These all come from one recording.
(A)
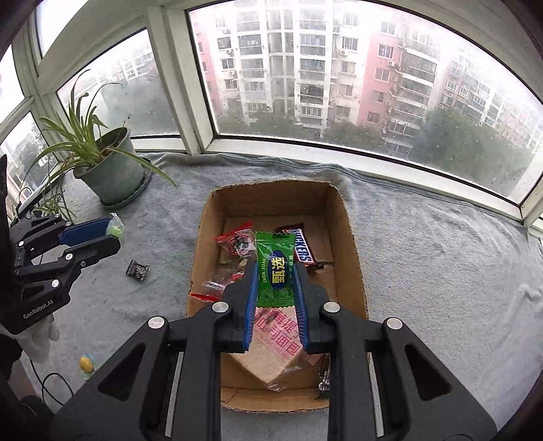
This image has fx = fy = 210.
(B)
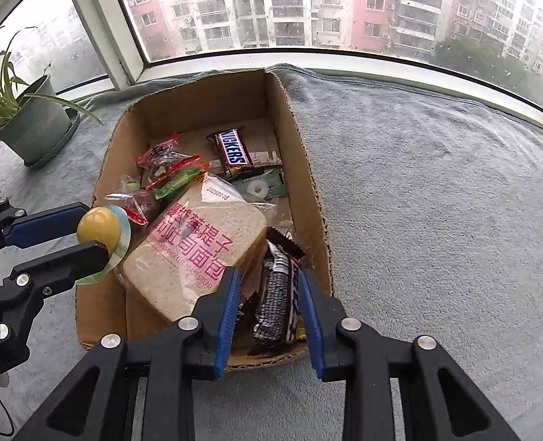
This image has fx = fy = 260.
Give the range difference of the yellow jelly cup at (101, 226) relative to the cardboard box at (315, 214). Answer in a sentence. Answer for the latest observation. I'd say -4.7 cm.
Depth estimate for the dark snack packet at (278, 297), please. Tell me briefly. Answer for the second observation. 14.7 cm, roughly.
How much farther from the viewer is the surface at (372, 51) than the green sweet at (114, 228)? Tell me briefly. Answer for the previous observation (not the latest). About 6.6 cm further away.
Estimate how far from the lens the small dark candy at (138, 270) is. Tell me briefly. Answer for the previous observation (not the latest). About 26.4 cm from the camera.
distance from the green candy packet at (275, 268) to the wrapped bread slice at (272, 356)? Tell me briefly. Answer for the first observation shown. Best guess: 11.5 cm.
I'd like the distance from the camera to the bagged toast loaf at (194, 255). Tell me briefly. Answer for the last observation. Roughly 16.6 cm.
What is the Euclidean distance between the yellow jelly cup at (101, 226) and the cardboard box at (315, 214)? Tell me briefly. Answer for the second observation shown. Straight line: 12.4 cm.
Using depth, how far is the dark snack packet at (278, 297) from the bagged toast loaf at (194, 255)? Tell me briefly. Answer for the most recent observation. Somewhere around 6.2 cm.
